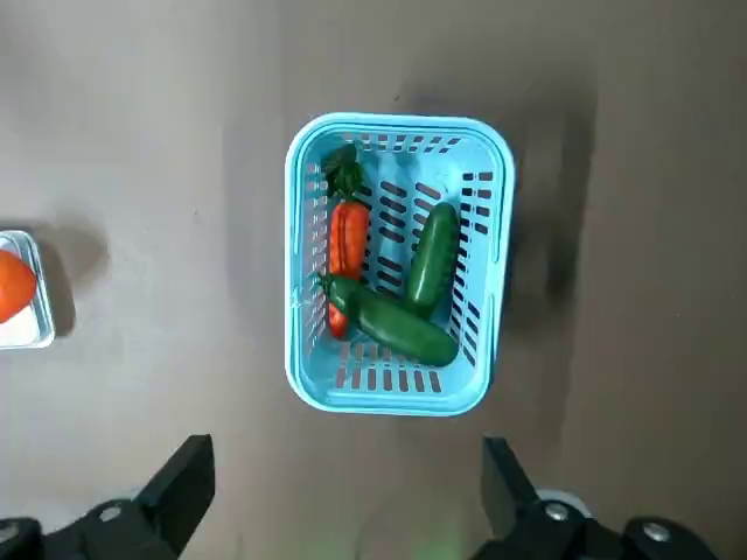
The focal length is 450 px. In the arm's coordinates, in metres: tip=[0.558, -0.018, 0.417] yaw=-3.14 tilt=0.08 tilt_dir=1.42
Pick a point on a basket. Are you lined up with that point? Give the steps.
Basket: at (398, 264)
Where the gripper would land: (373, 259)
Error right in the picture ≈ 0.032 m
Error up in the picture ≈ -0.006 m
Picture right, in the arm's axes = (cos(yaw), sin(yaw)) = (cos(-3.14), sin(-3.14)) = (-1.000, -0.002)
Picture up, in the arm's axes = (-sin(yaw), cos(yaw)) = (0.002, -1.000)
Move = error right × picture right + error up × picture up = 0.032 × (-1.000, -0.002) + (-0.006) × (0.002, -1.000) = (-0.032, 0.006) m
New position = tip + move = (0.558, -0.018) + (-0.032, 0.006) = (0.526, -0.012) m
Distance to move = √((-0.032)² + 0.006²) = 0.033 m
Lined up (within 0.02 m)? 0.033 ≥ 0.02, so no
